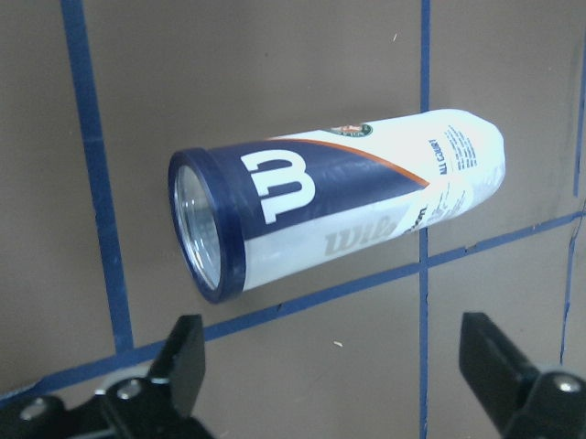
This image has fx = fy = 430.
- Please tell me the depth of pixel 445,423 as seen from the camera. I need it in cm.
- I'd estimate 41.4 cm.
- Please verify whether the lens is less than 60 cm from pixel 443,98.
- yes
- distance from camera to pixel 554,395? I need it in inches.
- That's 3.7 in.
